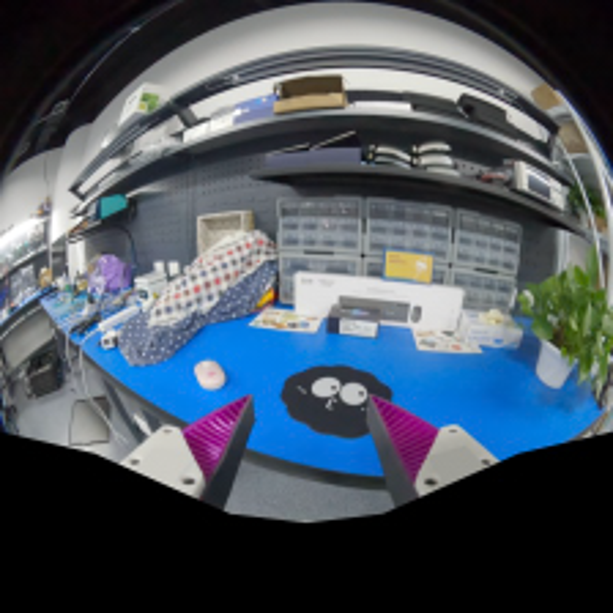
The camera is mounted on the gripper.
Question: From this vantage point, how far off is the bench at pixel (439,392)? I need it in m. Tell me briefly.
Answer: The range from the camera to the bench at pixel (439,392) is 0.416m.

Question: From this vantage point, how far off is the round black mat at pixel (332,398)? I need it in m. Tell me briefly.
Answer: The range from the camera to the round black mat at pixel (332,398) is 0.425m.

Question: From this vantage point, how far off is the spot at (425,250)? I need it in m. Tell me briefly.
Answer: The range from the camera to the spot at (425,250) is 0.676m.

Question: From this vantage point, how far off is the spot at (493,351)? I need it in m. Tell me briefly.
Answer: The range from the camera to the spot at (493,351) is 0.535m.

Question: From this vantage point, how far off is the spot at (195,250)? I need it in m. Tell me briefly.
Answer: The range from the camera to the spot at (195,250) is 1.125m.

